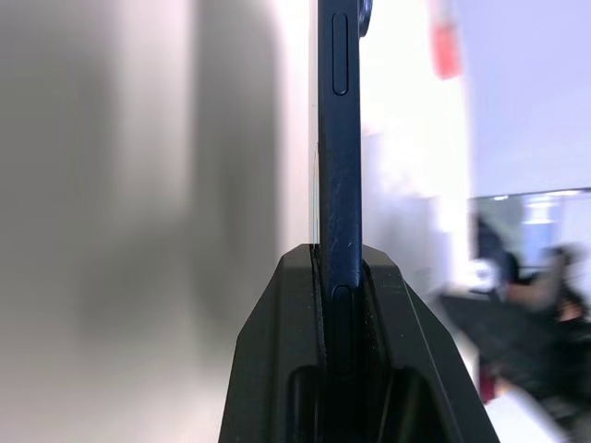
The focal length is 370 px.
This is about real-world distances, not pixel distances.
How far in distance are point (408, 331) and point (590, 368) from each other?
14.6cm

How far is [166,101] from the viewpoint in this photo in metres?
0.131

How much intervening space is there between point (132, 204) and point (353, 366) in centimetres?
8.5

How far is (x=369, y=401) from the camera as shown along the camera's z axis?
0.063 m

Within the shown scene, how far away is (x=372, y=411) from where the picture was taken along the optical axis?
6.3 cm

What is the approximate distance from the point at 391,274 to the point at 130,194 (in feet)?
0.277

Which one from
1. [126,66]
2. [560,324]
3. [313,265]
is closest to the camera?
[313,265]

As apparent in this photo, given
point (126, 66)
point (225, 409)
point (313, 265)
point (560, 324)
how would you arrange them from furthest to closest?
point (560, 324)
point (126, 66)
point (313, 265)
point (225, 409)

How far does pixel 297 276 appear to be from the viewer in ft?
0.247

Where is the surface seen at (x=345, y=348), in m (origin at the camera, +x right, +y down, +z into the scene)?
(0.010, 0.024, 0.069)

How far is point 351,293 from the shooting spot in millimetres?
73

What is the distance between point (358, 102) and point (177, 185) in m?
0.078

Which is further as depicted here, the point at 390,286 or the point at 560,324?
the point at 560,324

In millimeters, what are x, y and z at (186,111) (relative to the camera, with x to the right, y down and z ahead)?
(-41, -43, 139)

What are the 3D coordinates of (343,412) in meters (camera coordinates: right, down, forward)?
(0.009, 0.035, 0.066)

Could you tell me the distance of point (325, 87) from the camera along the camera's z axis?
7.9cm

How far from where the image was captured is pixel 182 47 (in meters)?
0.138

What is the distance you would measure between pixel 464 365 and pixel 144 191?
4.08 inches

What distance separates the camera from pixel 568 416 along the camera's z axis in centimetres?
15.4

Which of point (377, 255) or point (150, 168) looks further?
point (150, 168)

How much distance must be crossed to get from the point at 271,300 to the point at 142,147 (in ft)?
0.259

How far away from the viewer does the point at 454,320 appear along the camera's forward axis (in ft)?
0.488

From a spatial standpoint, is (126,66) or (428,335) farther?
(126,66)
